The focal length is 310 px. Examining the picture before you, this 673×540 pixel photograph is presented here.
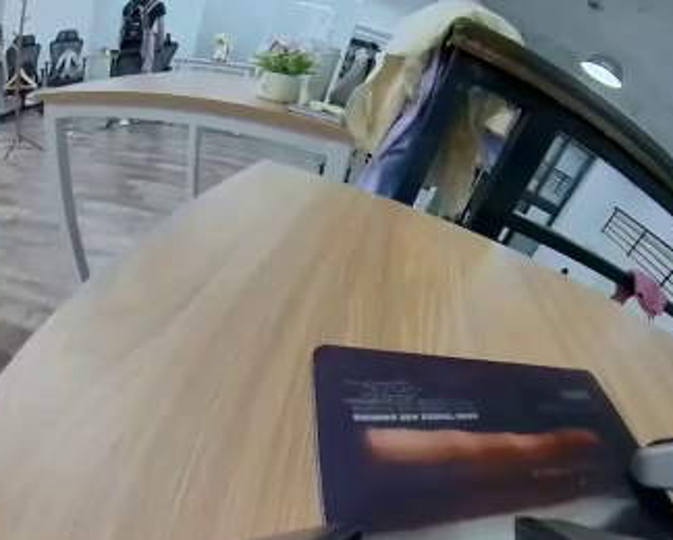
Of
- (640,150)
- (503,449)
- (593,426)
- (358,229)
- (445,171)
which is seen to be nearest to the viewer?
(503,449)

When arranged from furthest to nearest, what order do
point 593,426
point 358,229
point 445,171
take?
point 445,171 → point 358,229 → point 593,426

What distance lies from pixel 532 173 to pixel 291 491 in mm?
537

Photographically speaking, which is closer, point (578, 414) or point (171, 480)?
point (171, 480)

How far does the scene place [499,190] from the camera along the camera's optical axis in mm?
476

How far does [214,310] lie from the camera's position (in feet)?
0.573

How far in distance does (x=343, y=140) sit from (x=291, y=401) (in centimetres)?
72.6

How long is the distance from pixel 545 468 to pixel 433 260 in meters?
0.213

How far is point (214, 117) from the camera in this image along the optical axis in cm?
79.1

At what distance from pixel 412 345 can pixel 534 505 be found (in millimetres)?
113

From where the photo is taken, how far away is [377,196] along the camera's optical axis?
16.04 inches

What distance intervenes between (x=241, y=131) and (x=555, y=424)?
871 mm

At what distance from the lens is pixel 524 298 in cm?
28.4

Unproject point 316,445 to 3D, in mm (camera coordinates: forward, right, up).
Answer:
(115, -11, -69)

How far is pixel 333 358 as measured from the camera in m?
0.159

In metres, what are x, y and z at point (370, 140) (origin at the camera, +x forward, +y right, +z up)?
(0.544, 0.049, 0.221)

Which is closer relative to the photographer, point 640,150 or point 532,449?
point 532,449

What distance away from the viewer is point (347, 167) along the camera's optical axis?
78.8 centimetres

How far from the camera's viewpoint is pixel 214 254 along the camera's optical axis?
22.1 centimetres

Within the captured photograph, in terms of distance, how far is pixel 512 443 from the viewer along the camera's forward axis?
12.5 centimetres

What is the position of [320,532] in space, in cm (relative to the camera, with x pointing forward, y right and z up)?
(8.1, -1.1, -8.4)

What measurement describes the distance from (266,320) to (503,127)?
0.477 m

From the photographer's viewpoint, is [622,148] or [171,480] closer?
[171,480]
